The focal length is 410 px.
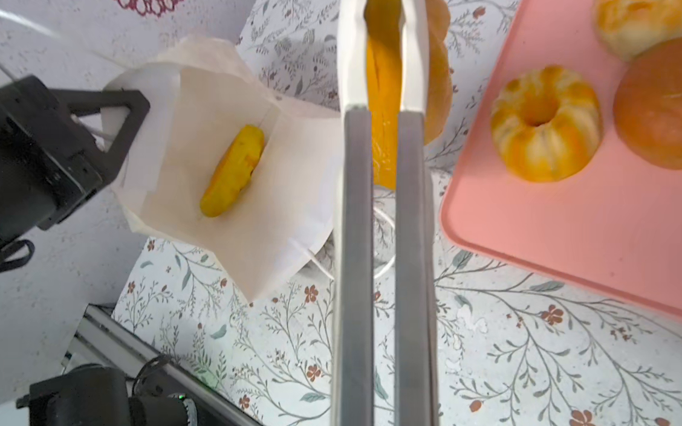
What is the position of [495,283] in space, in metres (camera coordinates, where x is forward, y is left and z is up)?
(0.337, -0.135, -0.057)

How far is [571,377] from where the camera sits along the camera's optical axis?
0.279 m

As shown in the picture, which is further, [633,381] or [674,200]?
[674,200]

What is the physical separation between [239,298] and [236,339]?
47mm

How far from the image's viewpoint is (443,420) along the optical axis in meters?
0.322

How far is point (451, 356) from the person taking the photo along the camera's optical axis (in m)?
0.336

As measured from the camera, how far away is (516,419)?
0.954 ft

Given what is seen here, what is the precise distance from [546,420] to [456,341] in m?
0.087

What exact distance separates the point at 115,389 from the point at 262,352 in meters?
0.136

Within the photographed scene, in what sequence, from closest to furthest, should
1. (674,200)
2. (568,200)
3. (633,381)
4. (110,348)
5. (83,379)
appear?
(633,381)
(674,200)
(568,200)
(83,379)
(110,348)

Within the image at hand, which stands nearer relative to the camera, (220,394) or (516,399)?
(516,399)

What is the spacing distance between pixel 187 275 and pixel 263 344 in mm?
180

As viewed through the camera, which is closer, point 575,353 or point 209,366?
point 575,353

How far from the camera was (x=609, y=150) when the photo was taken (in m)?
0.319

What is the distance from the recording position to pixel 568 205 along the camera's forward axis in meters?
0.322

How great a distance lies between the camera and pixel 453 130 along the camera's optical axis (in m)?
0.419

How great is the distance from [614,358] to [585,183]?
133 millimetres

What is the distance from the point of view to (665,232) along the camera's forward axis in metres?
0.274

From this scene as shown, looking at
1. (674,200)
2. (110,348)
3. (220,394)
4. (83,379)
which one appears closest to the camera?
(674,200)

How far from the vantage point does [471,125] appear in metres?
0.391

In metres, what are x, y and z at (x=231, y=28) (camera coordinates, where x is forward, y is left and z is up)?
(0.803, 0.198, 0.322)

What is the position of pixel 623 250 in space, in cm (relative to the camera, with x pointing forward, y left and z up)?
(28.7, -21.8, -2.7)

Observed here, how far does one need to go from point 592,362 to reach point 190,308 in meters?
0.468
